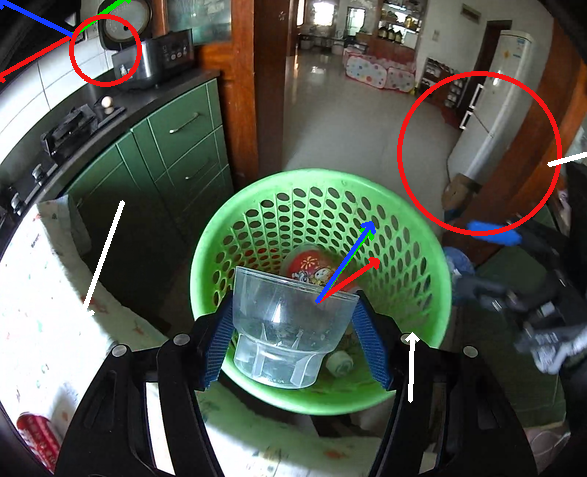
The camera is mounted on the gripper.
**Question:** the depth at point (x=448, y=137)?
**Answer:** 208.5 cm

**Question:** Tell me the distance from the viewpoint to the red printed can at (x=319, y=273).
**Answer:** 31.9 cm

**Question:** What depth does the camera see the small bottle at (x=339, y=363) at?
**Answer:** 23.5 cm

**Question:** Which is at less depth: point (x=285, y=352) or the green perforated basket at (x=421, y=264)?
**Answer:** point (x=285, y=352)

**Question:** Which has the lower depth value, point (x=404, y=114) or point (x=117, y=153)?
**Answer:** point (x=117, y=153)

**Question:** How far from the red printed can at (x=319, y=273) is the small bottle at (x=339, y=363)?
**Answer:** 12.9 cm

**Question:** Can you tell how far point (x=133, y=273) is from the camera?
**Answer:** 65.5 cm

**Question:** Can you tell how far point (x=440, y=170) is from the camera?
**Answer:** 161.4 cm

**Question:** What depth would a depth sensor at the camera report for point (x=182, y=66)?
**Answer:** 56.1 cm

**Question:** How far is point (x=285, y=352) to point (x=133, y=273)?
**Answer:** 80.8 cm

